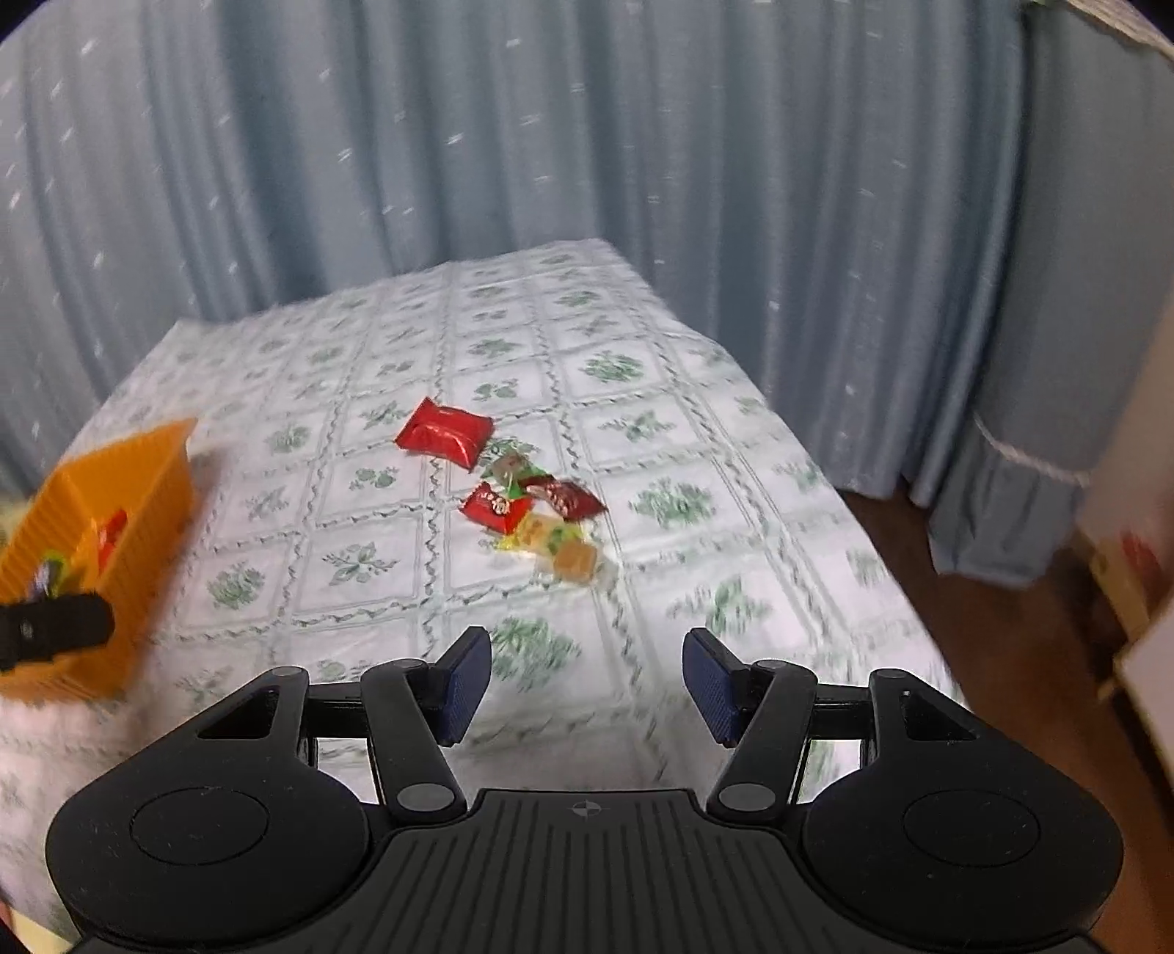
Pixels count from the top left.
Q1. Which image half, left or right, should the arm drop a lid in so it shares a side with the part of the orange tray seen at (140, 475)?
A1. Left.

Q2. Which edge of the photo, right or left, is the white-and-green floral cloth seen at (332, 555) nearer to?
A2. Left.

